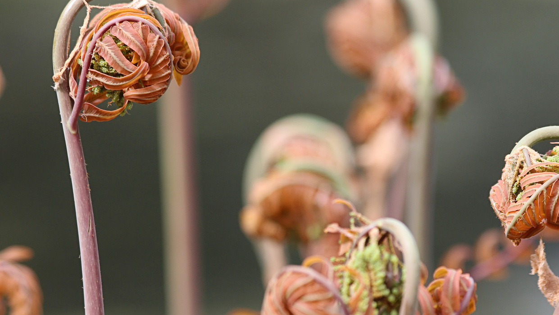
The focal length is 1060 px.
[request] is the arched stem at pixel (89, 57) closer than 50 centimeters to the camera
[reply] yes
[request] Depth reading at the purple stalk at pixel (344, 311)? Use centimeters. Roughly is fine.
[reply] Around 27 centimeters.
[request] Tell me the distance from the viewpoint to the spot at (19, 306). Use centimeters. Roughly is fine.
[reply] Estimated at 35 centimeters.
